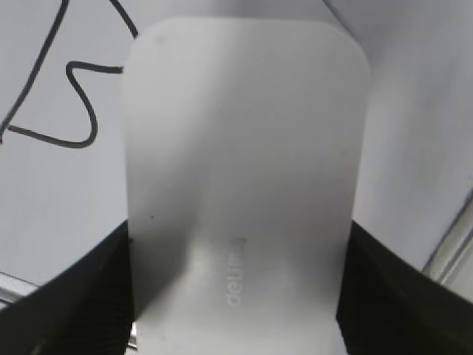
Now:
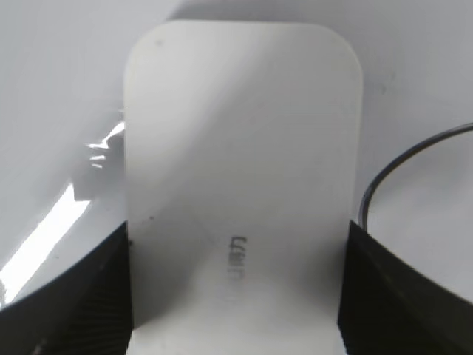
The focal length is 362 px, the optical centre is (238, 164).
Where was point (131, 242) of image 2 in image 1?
on the gripper
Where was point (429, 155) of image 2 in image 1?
out of view
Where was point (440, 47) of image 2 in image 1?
out of view
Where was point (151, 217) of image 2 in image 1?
moved
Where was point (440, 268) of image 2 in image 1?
out of view
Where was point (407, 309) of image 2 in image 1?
on the gripper
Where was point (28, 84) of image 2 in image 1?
out of view
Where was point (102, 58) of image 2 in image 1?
out of view
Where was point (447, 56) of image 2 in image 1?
out of view
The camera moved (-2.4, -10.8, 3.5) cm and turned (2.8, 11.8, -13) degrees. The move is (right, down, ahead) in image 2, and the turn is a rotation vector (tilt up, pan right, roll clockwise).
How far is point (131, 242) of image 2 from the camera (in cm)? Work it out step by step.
Match in image 1: it moves with the camera, so can't triangulate
Depth by eye ≈ 10.0 cm
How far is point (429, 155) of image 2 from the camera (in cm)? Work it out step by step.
Match in image 1: out of view, so can't triangulate
Depth by eye ≈ 14.4 cm
